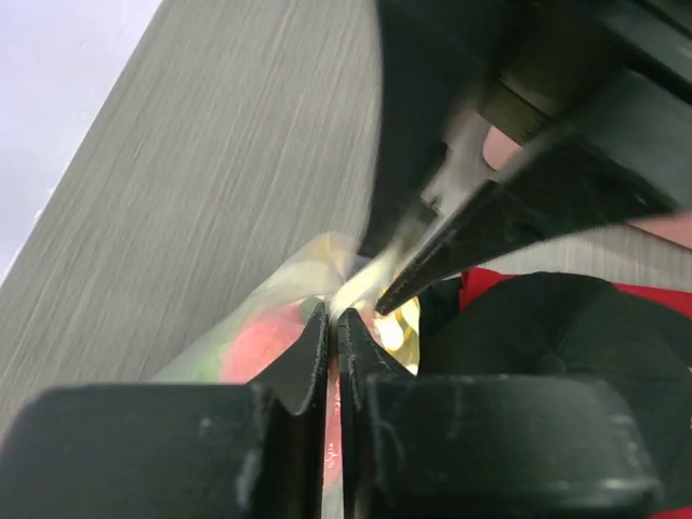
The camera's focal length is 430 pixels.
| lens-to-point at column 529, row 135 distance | 12.6 cm. |
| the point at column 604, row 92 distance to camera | 6.6 cm. |
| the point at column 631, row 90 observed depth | 6.3 cm. |
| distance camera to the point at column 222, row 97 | 45.4 cm. |
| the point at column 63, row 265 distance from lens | 38.4 cm. |
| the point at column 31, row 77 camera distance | 36.2 cm. |
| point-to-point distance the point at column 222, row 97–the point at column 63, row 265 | 23.0 cm. |
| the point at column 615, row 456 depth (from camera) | 3.3 cm. |
